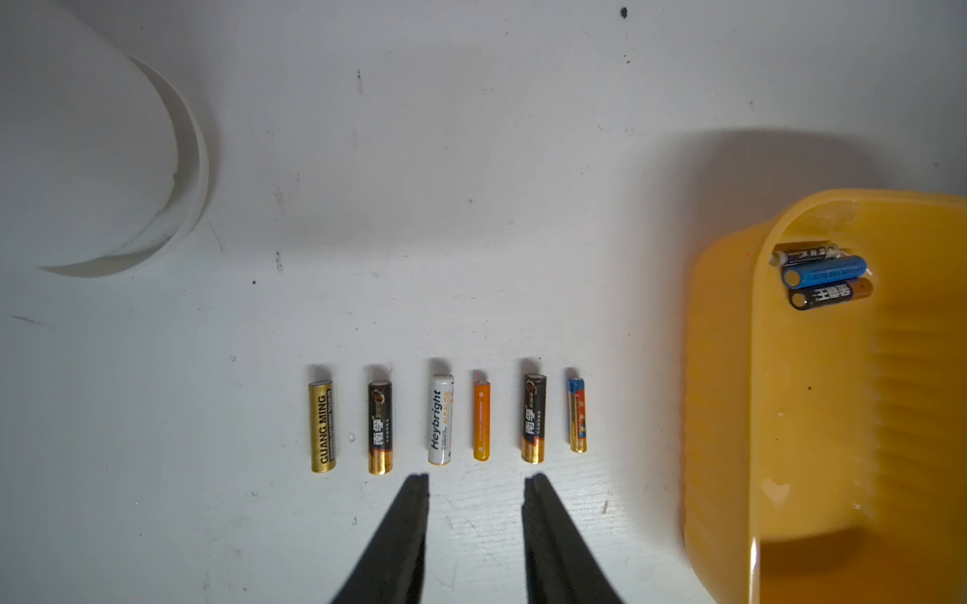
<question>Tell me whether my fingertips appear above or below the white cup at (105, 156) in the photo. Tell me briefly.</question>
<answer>In the photo, the fingertips are below the white cup at (105, 156).</answer>
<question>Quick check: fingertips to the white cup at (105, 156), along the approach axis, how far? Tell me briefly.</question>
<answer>About 0.098 m.</answer>
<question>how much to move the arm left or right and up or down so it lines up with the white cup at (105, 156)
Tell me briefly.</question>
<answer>It needs 0.167 m to the left and 0.072 m up.</answer>
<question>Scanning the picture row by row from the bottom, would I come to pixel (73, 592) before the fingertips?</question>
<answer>Yes.</answer>
